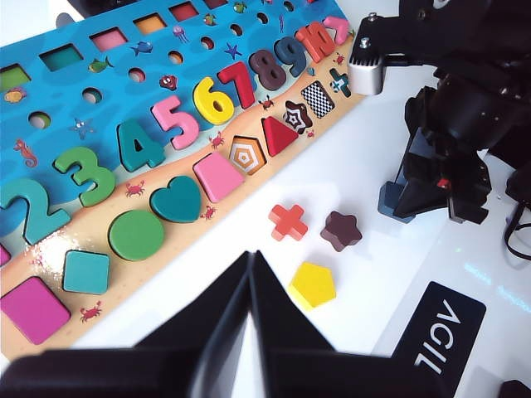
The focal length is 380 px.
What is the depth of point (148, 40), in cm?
33.5
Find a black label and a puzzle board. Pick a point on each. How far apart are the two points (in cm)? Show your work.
Black label: at (436, 343), depth ≈ 34.4 cm
Puzzle board: at (120, 90), depth ≈ 31.5 cm
Gap across the image ≈ 35.3 cm
Depth gap = 34.4 - 31.5 = 2.9 cm
Straight-line distance = √(gap across the image² + depth gap²) = √(35.3² + 2.9²) = 35.4 cm
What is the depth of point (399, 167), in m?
0.41
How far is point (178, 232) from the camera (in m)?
0.30
